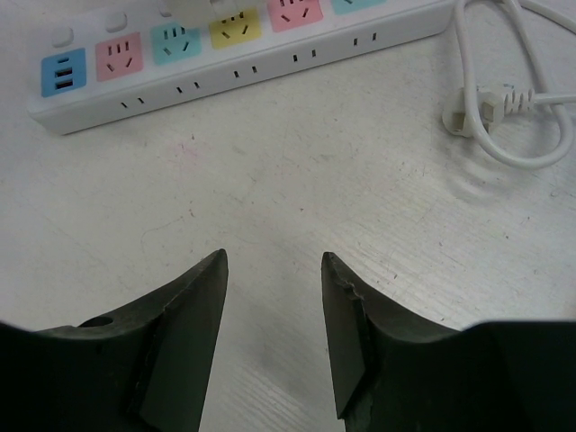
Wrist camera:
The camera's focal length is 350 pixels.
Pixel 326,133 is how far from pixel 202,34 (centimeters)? around 10.9 centimeters
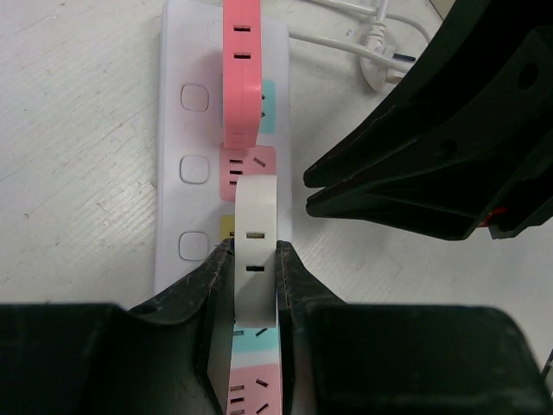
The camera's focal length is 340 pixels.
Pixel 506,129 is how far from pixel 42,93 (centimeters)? around 22.6 centimeters
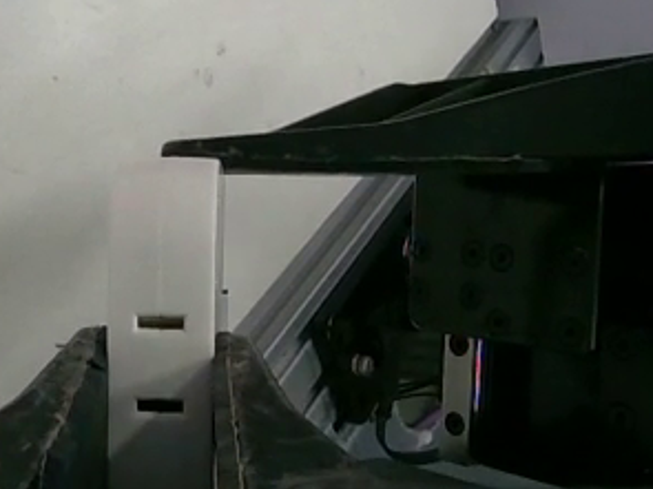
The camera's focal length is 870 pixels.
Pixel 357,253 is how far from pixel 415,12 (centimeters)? around 16.5 centimeters
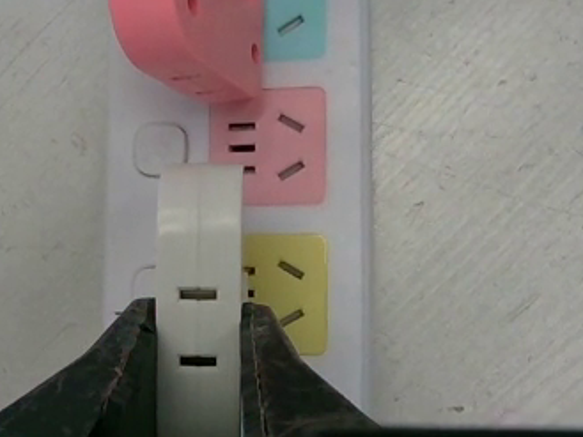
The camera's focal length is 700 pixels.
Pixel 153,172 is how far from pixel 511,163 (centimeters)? around 11.0 centimeters
